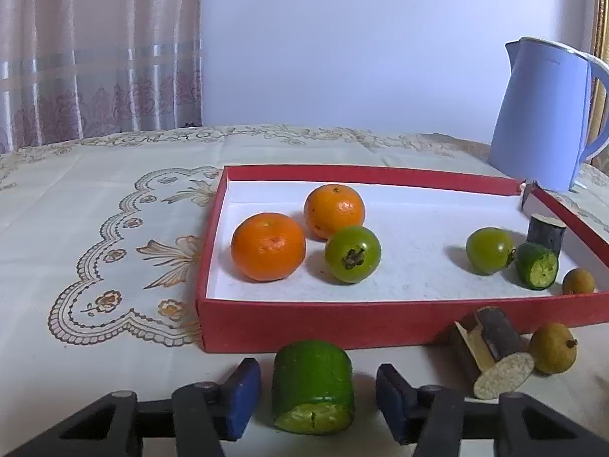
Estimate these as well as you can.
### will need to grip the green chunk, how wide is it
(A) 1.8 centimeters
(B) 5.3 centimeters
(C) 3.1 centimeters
C

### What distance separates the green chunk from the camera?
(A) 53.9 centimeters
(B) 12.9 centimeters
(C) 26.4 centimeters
B

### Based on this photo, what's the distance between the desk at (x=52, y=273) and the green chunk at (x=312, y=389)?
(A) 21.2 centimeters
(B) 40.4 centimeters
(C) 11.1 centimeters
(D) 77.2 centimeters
A

